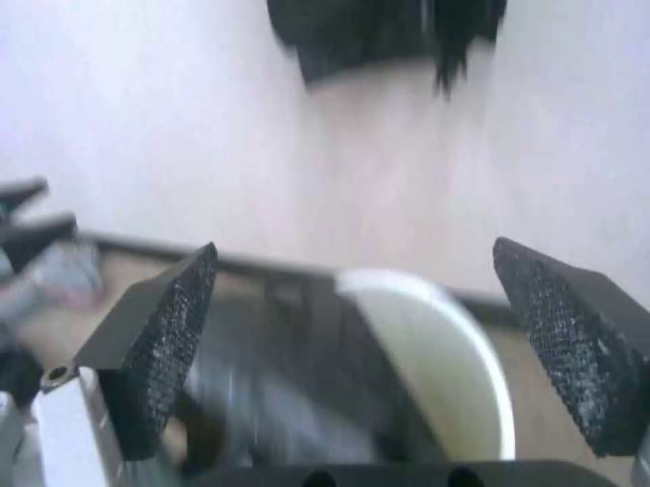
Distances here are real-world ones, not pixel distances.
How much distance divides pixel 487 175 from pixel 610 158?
15.6cm

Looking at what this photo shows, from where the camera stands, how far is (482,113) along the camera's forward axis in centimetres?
48.9

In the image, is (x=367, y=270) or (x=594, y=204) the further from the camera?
(x=367, y=270)

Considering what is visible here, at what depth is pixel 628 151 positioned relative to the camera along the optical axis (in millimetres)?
438

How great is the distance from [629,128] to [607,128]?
0.022m

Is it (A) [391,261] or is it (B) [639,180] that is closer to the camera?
(B) [639,180]

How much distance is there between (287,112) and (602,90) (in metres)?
0.475

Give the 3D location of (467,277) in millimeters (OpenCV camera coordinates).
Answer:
(276, 51, 637)

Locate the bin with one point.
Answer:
(440, 366)

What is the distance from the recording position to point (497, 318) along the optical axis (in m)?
0.640

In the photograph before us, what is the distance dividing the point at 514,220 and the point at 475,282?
0.411 feet

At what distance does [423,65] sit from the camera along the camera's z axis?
0.490 metres

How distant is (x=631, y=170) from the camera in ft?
1.468

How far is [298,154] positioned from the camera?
65.5 centimetres

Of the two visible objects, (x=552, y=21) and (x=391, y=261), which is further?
(x=391, y=261)

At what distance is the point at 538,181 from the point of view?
0.503 m

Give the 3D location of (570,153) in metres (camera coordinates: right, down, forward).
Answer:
(0.353, -0.097, 0.467)

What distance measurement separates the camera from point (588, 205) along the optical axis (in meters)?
0.491
